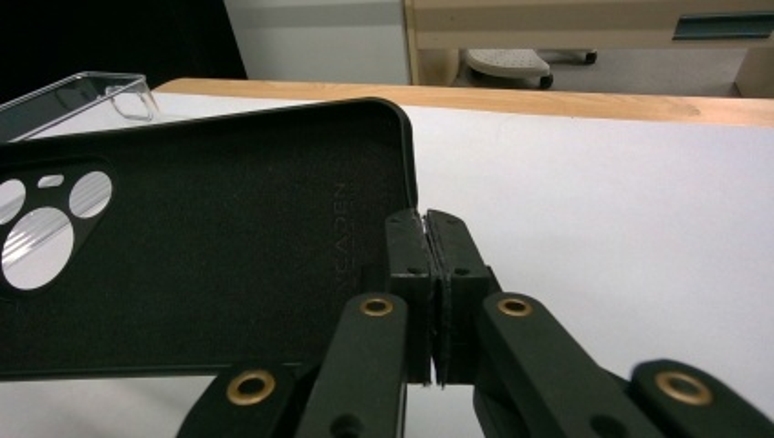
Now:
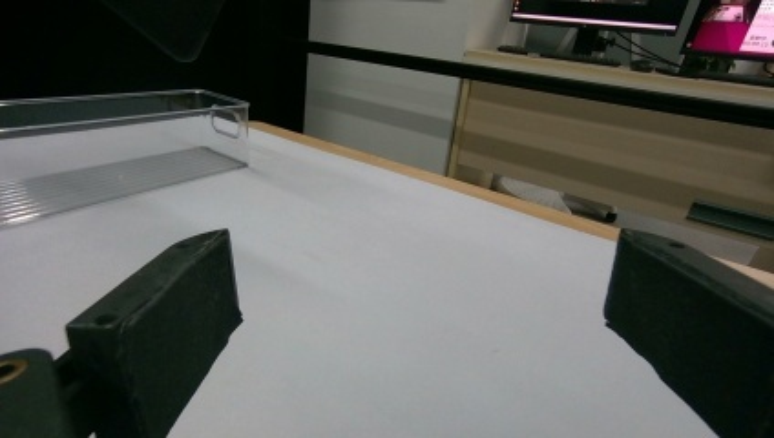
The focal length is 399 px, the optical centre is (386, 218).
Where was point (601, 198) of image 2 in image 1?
[577, 43]
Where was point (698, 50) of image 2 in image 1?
out of view
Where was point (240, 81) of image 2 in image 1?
[152, 26]
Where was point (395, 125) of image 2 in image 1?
[339, 25]
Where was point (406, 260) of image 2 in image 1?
hidden
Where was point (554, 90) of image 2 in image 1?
out of view
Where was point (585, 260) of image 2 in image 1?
[582, 153]
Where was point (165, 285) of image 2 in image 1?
on the gripper
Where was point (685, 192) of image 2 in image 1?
[668, 11]
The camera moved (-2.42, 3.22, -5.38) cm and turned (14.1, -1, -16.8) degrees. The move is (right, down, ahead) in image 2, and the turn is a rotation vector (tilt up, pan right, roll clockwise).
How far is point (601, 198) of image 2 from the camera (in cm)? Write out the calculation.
Match in image 1: (577, 43)
Lens distortion: small
With the camera's turn undone = (577, 43) rotated by (-14.1, 1, 16.8) degrees = (601, 207)
Disparity in y = 207 − 198 = 9 px, too small to triangulate
Estimated depth ≈ 133.2 cm
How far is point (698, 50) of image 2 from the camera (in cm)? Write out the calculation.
Match in image 1: out of view, so can't triangulate
Estimated depth ≈ 137.0 cm
